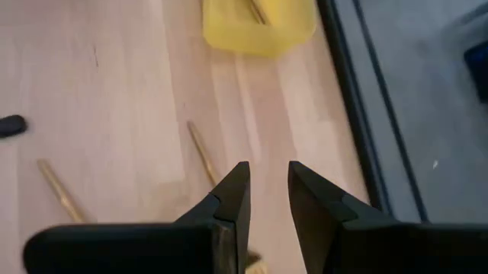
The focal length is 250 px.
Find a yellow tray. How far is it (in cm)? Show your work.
Location: (234, 33)
Opposite edges: (203, 28), (315, 28)
Span in the image = 315 − 203 = 112 px
True span ≈ 12.8 cm
Depth = focal length × true span / span in the image = 250 × 12.8 / 112 = 28.6 cm
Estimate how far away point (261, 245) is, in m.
0.273
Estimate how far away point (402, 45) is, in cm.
185.4
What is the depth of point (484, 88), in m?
2.044
